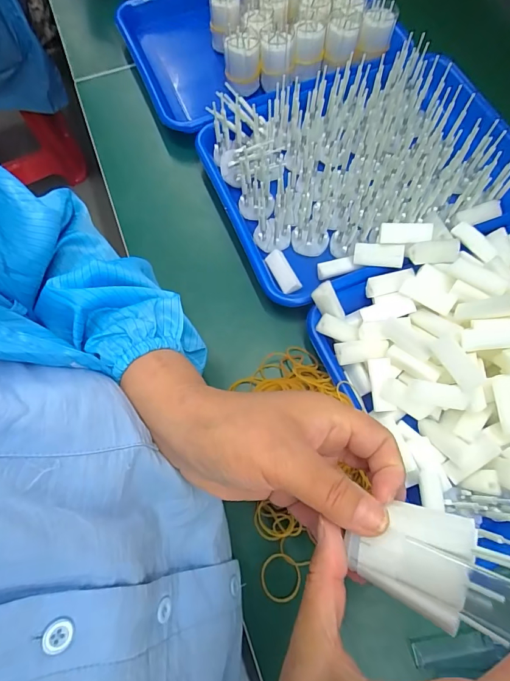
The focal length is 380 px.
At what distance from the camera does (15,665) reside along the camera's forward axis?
151 mm

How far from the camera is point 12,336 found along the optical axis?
185 millimetres

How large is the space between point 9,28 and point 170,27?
689 millimetres

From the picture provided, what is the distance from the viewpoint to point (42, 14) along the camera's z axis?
36.81 inches

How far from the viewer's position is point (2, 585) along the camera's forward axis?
0.15 meters

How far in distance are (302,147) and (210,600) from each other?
1.431ft

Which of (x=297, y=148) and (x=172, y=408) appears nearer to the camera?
(x=172, y=408)

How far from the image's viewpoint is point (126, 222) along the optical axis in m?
0.45

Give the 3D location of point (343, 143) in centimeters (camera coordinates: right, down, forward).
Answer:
(9.9, -22.0, 43.0)

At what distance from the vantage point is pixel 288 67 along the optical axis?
467 mm

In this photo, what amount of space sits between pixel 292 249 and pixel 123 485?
28.4 cm

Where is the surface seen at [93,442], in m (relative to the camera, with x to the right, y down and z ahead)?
(-0.082, 0.052, 0.195)

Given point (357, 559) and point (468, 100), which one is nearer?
point (357, 559)

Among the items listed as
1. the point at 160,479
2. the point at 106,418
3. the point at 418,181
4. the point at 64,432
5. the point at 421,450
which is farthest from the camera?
the point at 418,181

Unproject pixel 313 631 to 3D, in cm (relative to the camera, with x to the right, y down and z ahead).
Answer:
(2.6, 13.1, 17.3)

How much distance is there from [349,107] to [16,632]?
1.661 feet

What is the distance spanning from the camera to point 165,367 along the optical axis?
0.772 ft

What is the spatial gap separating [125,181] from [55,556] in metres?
0.42

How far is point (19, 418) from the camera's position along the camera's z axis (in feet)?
0.56

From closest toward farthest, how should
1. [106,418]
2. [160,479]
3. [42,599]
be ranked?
[42,599] < [106,418] < [160,479]

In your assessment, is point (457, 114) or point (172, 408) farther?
point (457, 114)

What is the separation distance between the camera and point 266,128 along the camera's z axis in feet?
1.41

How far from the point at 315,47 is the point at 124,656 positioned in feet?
1.91
